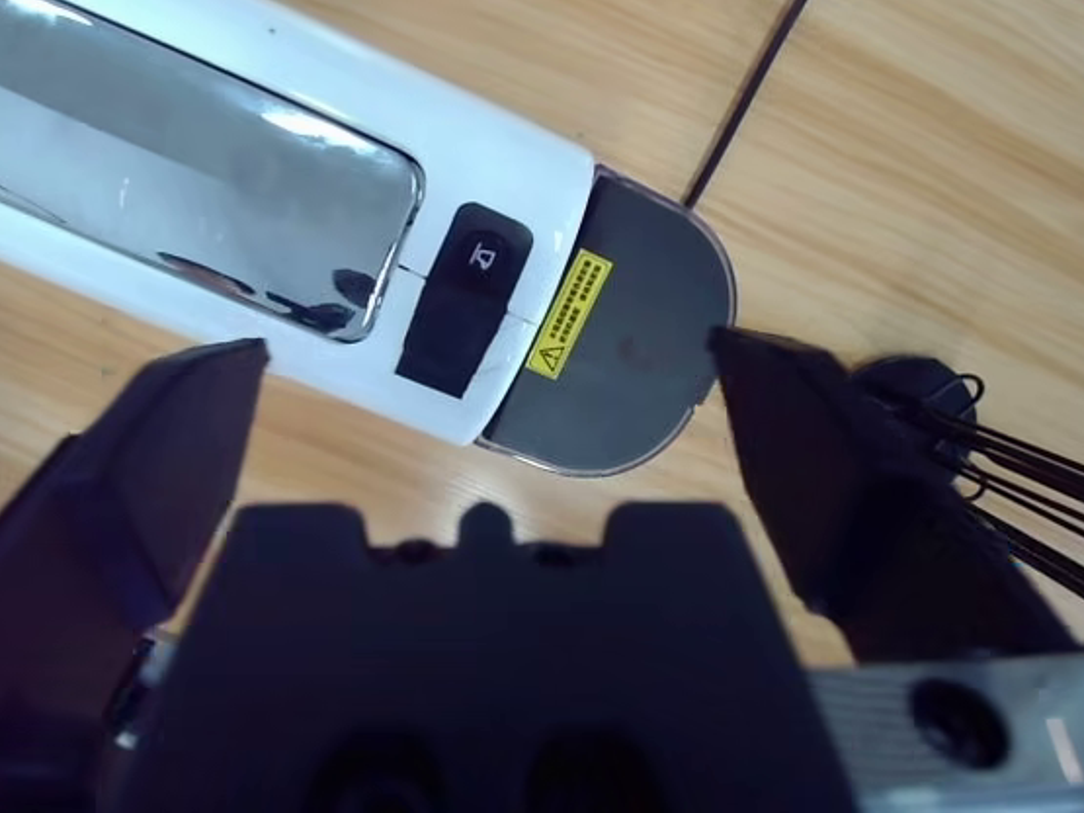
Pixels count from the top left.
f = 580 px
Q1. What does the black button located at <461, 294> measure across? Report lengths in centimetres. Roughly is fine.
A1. 2 cm

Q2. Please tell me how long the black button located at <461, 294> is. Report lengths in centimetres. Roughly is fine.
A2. 5 cm

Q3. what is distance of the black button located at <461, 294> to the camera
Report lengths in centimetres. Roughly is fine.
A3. 14 cm

